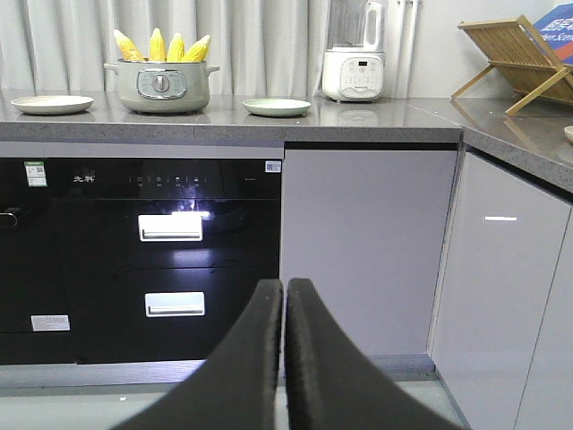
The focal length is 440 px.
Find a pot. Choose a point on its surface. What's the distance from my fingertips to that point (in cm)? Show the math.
Where the fingertips would meet: at (286, 313), depth ≈ 12.0 cm
Pot: at (154, 87), depth ≈ 112.2 cm
Ahead = object depth − fingertip depth = 112.2 − 12.0 = 100.2 cm
Right of the fingertips ≈ -33.2 cm
Down from the fingertips ≈ -32.0 cm
Total distance = √(ahead² + right² + down²) = √(100.2² + (-33.2)² + (-32.0)²) = 110.3 cm
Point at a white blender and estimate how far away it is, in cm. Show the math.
Pixel: (353, 66)
Edges: (328, 49), (382, 51)
Size in pixels = √((382 − 328)² + (51 − 49)²) = 54 px
Actual size ≈ 19.0 cm
Distance from the camera = focal length × actual size ÷ size in pixels = 440 × 19.0 ÷ 54 = 154.8 cm
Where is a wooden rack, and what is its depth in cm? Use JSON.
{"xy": [512, 44], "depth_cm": 136.7}
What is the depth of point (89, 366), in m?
1.323
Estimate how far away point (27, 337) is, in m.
1.266
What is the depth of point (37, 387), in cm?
133.7
